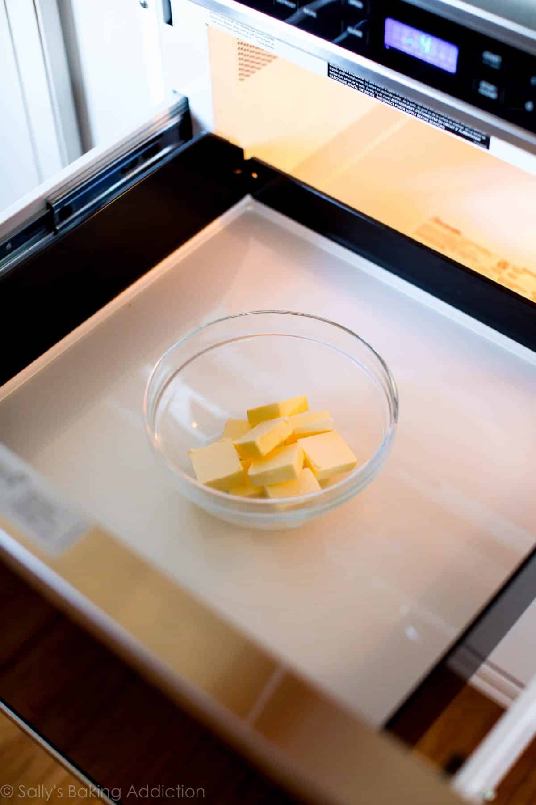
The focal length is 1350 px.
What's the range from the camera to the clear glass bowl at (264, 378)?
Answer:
About 1019 mm.
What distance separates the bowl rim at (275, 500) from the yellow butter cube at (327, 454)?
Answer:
About 57 mm.
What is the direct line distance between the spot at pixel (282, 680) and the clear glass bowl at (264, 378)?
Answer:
About 334 mm.
